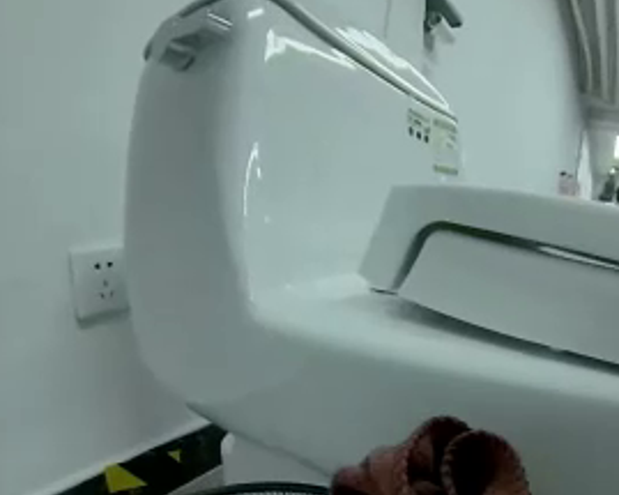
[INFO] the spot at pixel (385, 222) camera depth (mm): 201
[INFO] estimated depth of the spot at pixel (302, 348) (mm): 175
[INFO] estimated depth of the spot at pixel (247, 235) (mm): 227
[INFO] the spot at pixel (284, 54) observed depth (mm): 272
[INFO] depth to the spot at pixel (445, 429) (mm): 87
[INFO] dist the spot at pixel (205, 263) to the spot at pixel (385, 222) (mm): 115
